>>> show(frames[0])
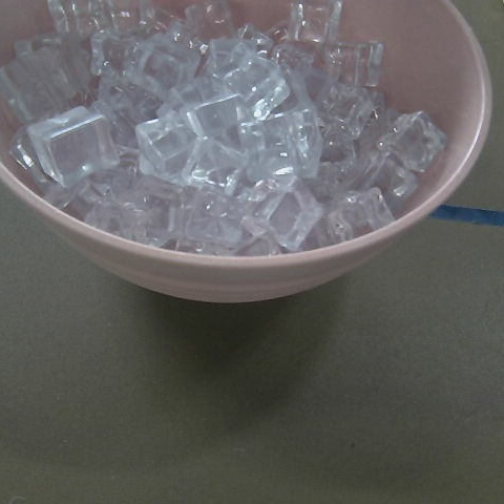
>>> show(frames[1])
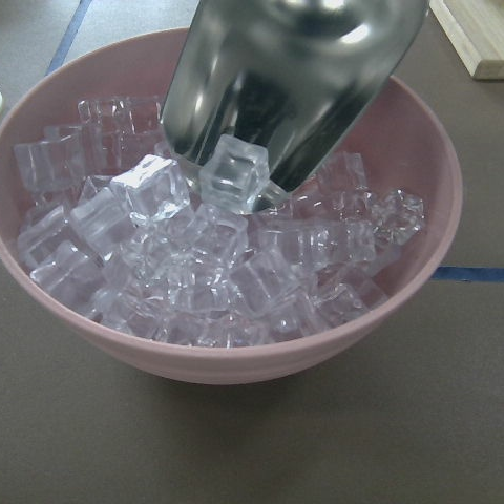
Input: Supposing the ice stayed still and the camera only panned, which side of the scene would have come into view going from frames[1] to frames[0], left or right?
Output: right
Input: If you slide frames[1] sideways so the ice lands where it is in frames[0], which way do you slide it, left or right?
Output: left
